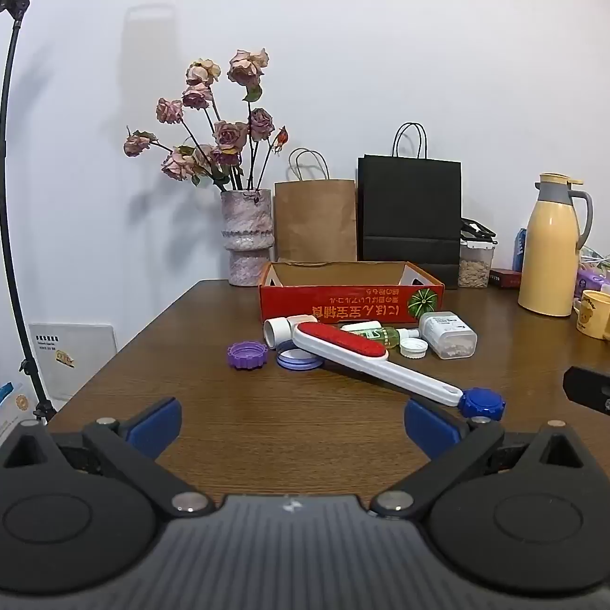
If one arm comes in from the left edge of the photo and another from the right, which arm is farther from the light stand at (x=3, y=211), left or right?
Answer:
right
Putting the lilac lid and the blue cap at (x=482, y=405) in a lunchbox without changing their sideways order in the image, on which side does the blue cap at (x=482, y=405) end up: right or left?
Answer:
right
To close the gap between the white cap at (x=414, y=347) and the lilac lid by moving only the white cap at (x=414, y=347), which way should the arm slide it in the image, right or left?
Answer:
left
